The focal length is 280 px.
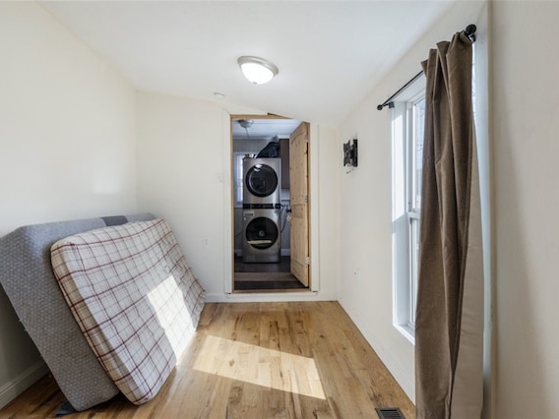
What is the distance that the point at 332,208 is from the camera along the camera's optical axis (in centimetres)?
322

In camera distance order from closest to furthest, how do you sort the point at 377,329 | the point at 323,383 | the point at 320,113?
the point at 323,383 < the point at 377,329 < the point at 320,113

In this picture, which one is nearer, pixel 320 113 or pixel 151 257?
pixel 151 257

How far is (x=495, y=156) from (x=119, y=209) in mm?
2836

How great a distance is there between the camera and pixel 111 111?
252cm

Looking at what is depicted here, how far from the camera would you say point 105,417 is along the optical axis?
4.67 ft

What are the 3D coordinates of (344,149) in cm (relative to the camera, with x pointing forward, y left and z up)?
(264, -61, 56)

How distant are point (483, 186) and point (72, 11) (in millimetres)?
2414

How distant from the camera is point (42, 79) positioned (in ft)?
5.66

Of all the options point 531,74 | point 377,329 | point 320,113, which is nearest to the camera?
point 531,74

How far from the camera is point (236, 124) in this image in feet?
15.8

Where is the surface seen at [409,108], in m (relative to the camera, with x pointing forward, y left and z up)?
(1.75, -0.80, 0.62)

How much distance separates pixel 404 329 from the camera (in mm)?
1722

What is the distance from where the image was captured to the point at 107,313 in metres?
1.50

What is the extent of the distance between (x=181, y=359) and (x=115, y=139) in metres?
2.00

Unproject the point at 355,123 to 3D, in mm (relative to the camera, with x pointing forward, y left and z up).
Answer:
(2482, -663, 753)

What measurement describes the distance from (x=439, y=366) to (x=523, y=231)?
0.64 meters

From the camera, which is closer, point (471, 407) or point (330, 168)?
point (471, 407)

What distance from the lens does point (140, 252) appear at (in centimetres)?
207

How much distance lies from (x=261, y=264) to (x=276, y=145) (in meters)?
2.13

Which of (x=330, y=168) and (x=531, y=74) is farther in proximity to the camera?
(x=330, y=168)

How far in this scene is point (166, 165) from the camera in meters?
3.08

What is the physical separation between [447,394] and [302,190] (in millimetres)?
2490
